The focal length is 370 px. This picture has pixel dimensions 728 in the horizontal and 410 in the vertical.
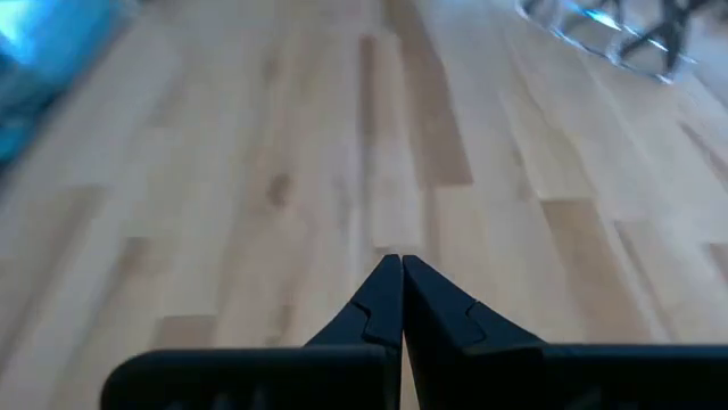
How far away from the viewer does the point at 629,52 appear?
1.132 ft

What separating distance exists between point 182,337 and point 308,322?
0.08 meters

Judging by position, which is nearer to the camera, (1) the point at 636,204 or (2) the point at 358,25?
(1) the point at 636,204

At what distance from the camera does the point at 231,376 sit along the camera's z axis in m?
0.04

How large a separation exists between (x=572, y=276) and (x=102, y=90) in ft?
1.57

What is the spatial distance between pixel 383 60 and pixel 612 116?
220mm

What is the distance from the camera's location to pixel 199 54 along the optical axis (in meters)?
0.42

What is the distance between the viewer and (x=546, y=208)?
0.26m

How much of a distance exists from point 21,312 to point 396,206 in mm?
264

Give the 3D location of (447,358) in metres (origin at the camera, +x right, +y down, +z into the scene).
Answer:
(0.014, 0.027, 0.065)

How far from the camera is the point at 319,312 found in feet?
0.75

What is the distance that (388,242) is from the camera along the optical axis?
25.6 cm

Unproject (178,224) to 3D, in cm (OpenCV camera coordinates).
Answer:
(-14.6, 1.4, 28.0)

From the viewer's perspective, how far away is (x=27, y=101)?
1.257 feet

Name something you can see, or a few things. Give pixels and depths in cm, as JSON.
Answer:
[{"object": "holder", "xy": [615, 32], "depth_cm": 35.1}]

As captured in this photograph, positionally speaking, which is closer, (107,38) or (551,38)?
(551,38)

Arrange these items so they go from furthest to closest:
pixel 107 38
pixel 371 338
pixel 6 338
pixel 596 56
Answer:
pixel 107 38 → pixel 596 56 → pixel 6 338 → pixel 371 338

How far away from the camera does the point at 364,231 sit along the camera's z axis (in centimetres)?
26.3
